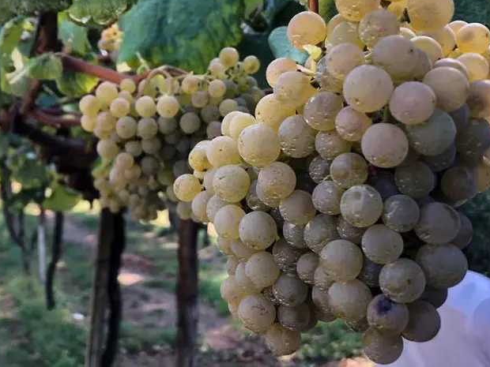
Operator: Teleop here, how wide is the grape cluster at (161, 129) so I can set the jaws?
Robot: Around 148 millimeters, I'd say.
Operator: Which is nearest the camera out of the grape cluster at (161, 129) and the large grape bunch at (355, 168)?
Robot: Looks like the large grape bunch.
